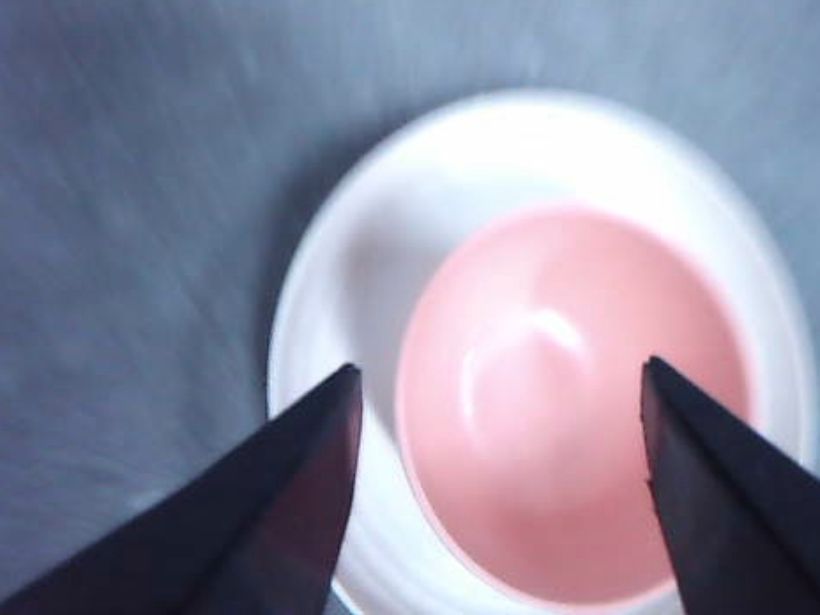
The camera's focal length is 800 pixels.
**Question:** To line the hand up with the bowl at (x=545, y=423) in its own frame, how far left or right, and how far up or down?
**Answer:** 1.4 cm right, then 11.5 cm down

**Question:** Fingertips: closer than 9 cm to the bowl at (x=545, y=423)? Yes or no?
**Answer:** No

